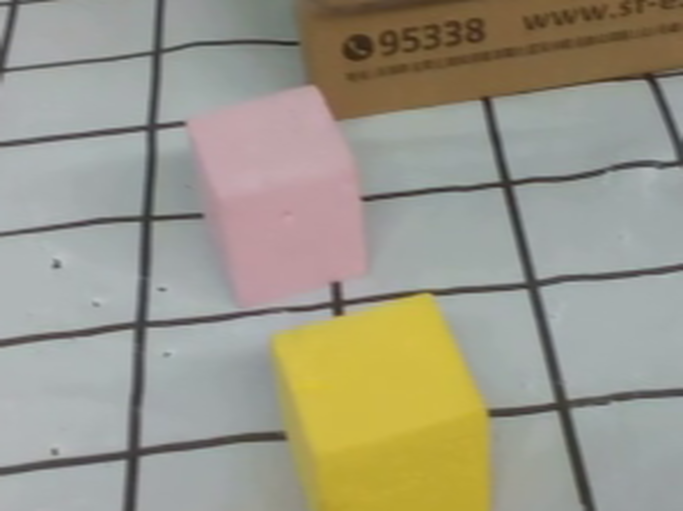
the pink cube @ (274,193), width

1.4 in

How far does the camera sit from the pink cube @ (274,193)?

12.7 in

